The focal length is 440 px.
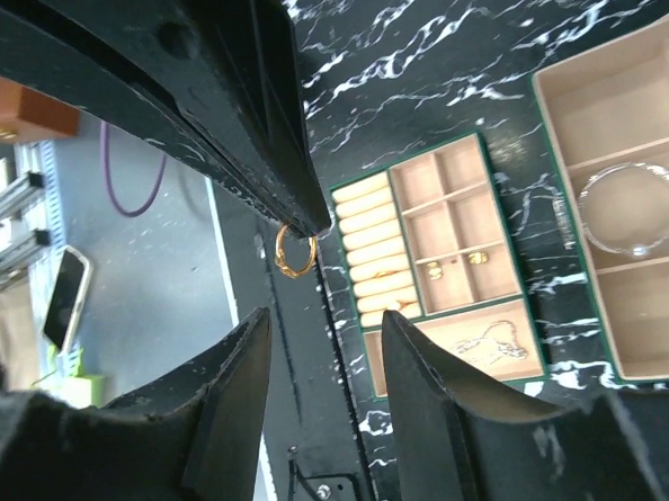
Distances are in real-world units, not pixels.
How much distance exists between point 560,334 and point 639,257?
0.281ft

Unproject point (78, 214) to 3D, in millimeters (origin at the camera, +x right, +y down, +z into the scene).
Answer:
(-416, -58, 708)

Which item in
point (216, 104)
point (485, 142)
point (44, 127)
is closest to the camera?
point (216, 104)

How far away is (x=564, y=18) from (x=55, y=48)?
0.402 m

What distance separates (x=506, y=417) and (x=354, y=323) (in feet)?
1.297

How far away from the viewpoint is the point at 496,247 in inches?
15.06

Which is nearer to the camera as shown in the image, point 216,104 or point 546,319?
point 216,104

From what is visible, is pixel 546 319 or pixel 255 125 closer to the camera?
pixel 255 125

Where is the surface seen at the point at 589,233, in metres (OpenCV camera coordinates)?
(0.200, -0.013, 0.345)

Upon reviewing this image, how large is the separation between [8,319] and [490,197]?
0.982 m

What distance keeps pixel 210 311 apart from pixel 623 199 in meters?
0.448

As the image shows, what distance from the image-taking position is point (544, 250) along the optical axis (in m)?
0.368

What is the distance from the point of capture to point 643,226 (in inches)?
12.96

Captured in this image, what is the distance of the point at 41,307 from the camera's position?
74.3 centimetres

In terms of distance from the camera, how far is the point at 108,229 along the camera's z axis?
26.15 inches

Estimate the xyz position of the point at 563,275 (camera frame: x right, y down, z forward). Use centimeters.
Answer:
(18.7, 2.0, 36.0)

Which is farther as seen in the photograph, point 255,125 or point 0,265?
point 0,265

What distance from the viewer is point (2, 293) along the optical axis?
919 millimetres

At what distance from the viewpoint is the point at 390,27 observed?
0.450m

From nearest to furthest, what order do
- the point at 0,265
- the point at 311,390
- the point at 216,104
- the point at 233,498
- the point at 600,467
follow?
1. the point at 600,467
2. the point at 233,498
3. the point at 216,104
4. the point at 311,390
5. the point at 0,265

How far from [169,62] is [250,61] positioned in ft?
0.113

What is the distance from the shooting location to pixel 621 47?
30.6 centimetres

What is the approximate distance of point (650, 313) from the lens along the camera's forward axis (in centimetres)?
32.4
